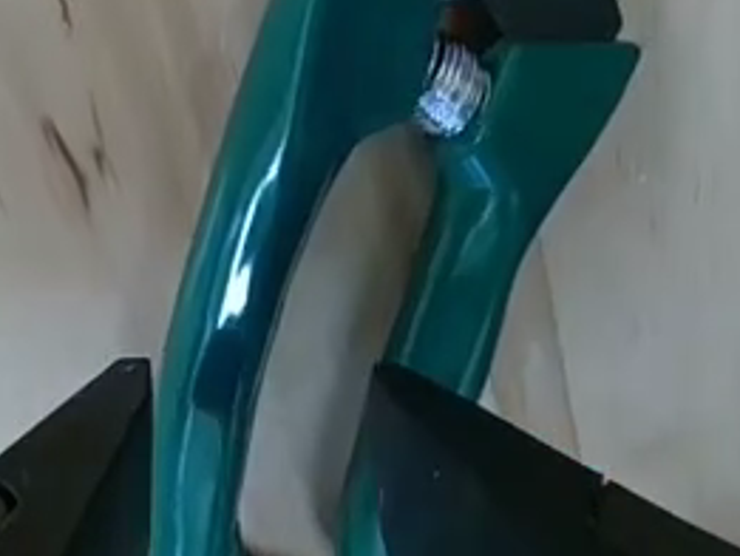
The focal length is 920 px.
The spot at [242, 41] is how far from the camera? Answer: Maybe 12.1 cm.
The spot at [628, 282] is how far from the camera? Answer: Maybe 15.4 cm.
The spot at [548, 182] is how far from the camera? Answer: Maybe 12.6 cm.
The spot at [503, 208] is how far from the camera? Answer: Maybe 12.5 cm.
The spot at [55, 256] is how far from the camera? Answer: Maybe 12.1 cm.
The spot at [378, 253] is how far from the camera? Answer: Maybe 13.7 cm.
